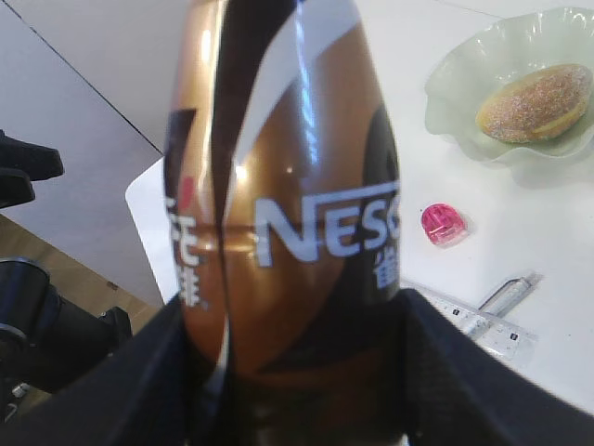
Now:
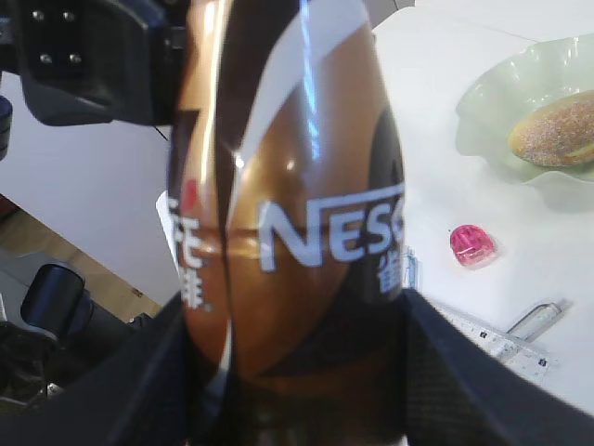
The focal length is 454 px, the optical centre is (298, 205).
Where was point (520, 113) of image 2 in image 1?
[487, 91]
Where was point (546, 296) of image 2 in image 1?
[516, 271]
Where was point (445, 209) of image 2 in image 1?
[416, 189]
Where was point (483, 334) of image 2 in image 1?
[455, 312]
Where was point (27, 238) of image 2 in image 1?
out of view
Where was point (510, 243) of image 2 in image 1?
[481, 220]
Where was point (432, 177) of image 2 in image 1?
[403, 157]
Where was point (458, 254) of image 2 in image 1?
[429, 233]
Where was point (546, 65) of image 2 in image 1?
[512, 41]
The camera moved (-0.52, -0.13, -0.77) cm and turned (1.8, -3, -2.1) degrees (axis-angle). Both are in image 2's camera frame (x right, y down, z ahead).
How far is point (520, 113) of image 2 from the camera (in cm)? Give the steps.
Match in image 1: (487, 91)
Lens distortion: small
With the camera's turn undone = (487, 91) rotated by (-1.8, 3, 2.1) degrees = (518, 111)
Disparity in x = 518 - 520 = -2 px, too small to triangulate
Estimated depth ≈ 55.2 cm
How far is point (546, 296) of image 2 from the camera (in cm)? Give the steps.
Match in image 1: (516, 271)
Lens distortion: small
With the camera's turn undone = (516, 271) rotated by (-1.8, 3, 2.1) degrees = (544, 296)
Disparity in x = 544 - 546 = -2 px, too small to triangulate
Estimated depth ≈ 41.2 cm
